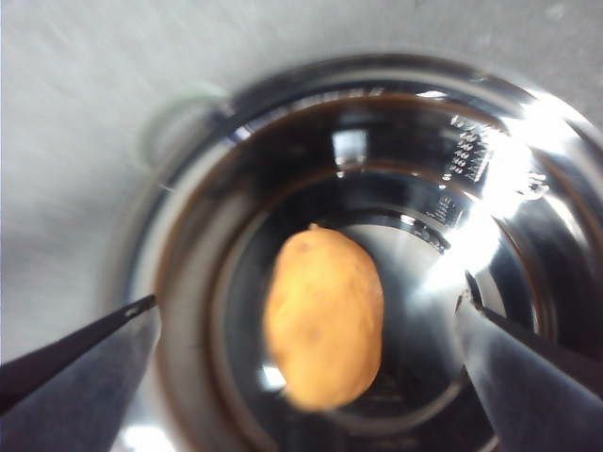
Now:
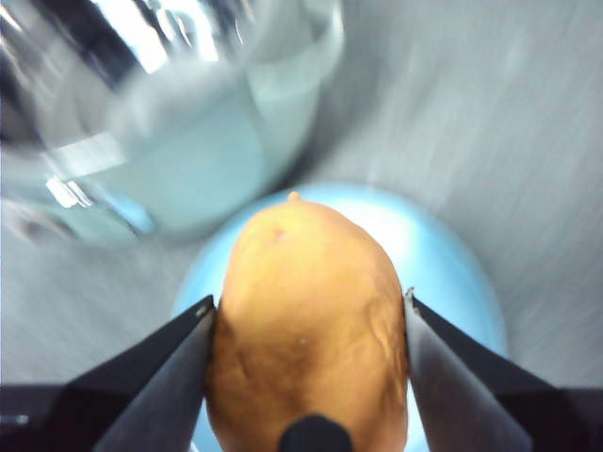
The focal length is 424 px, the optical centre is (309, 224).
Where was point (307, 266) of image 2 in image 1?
moved
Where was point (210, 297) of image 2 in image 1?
on the gripper
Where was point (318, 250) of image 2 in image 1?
moved
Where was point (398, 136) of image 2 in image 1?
out of view
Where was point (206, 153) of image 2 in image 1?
out of view
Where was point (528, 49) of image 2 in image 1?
out of view
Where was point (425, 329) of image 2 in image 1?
on the gripper
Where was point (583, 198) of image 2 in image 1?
out of view
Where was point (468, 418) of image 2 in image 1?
on the gripper
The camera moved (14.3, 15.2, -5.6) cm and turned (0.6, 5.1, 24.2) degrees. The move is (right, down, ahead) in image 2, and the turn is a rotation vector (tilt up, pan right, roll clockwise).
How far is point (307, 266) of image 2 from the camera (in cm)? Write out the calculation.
Match in image 1: it moved, so can't triangulate
Depth by eye ≈ 10.8 cm
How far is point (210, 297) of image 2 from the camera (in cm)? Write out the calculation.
Match in image 1: it moves with the camera, so can't triangulate
Depth by eye ≈ 12.8 cm
